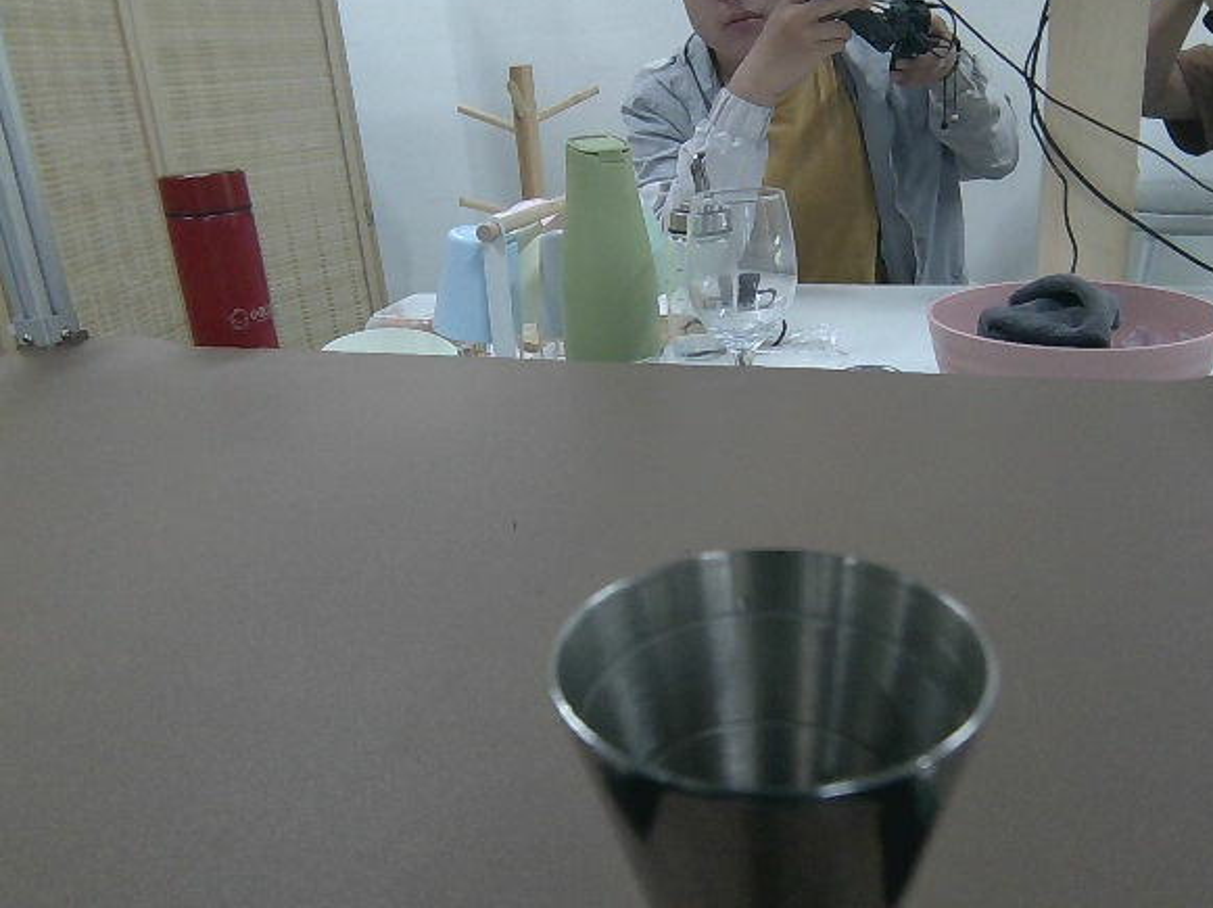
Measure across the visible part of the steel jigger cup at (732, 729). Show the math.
Real size ≈ 4.1 cm
Endpoints: (571, 729), (978, 729)
Size in the image = 978 − 571 = 407 px
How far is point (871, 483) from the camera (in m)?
0.424
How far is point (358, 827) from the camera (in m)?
0.248
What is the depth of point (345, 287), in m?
1.905
